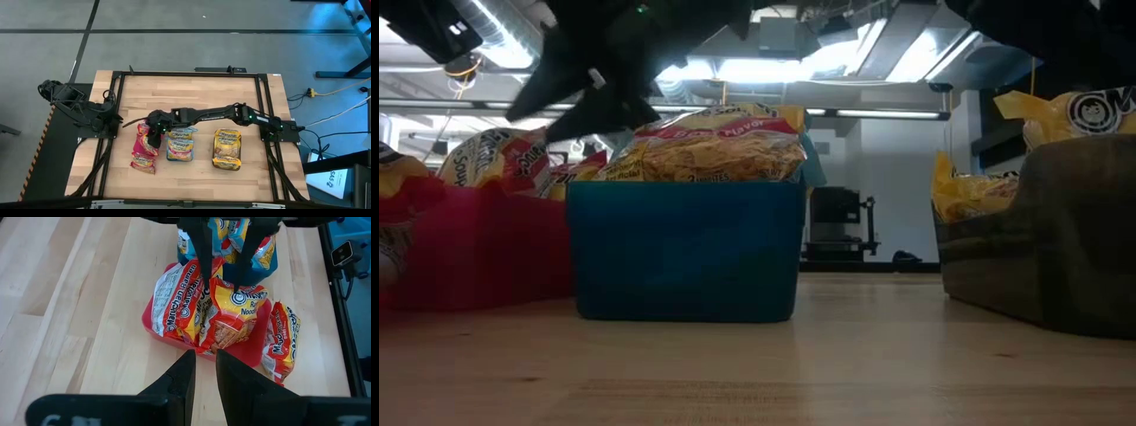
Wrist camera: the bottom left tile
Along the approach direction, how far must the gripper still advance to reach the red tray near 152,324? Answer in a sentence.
The along-axis distance from the fingertips to the red tray near 152,324 works out to 150 mm.
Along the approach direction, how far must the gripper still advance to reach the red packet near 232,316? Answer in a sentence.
The along-axis distance from the fingertips to the red packet near 232,316 works out to 134 mm.
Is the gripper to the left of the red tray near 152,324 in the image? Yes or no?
No.
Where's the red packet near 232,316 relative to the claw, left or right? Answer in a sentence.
The side of the gripper that the red packet near 232,316 is on is the right.
